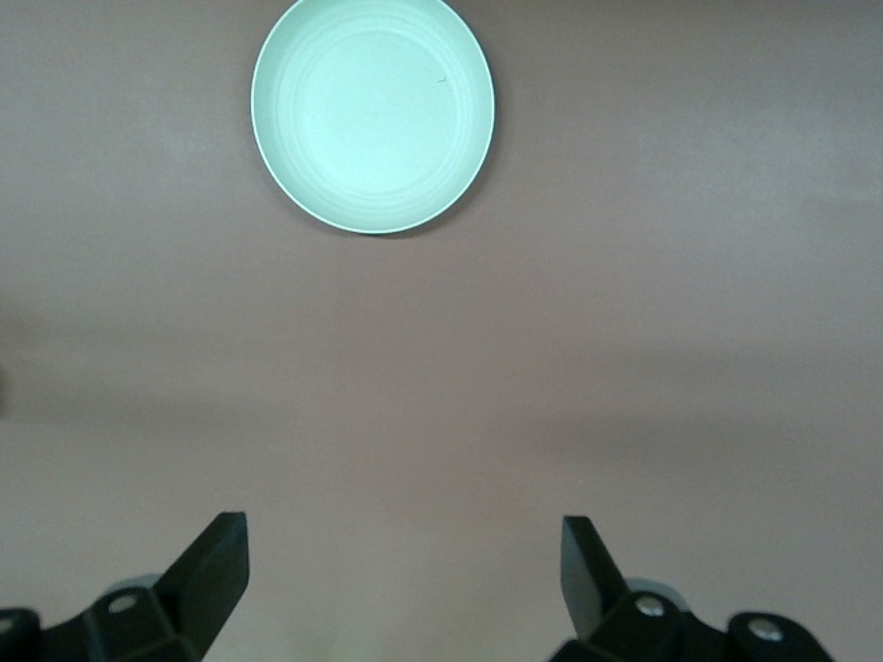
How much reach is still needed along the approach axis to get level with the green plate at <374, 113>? 38.2 centimetres
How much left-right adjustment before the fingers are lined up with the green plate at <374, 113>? Left by 5.4 centimetres
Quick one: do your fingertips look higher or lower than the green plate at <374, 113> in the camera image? Lower
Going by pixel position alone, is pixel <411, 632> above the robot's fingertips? No
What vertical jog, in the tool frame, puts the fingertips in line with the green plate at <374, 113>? Up by 23.0 centimetres
